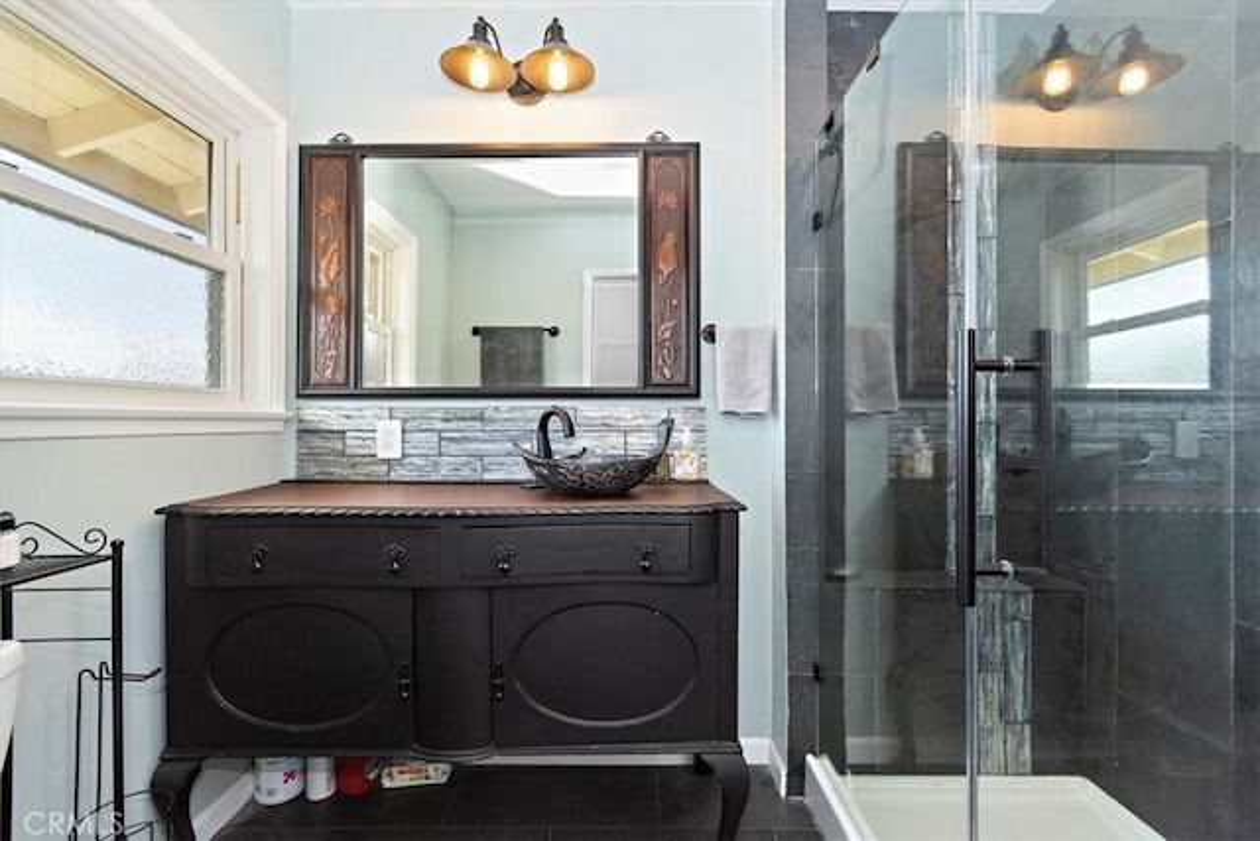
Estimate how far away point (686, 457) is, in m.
1.872
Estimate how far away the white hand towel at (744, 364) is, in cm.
182.1
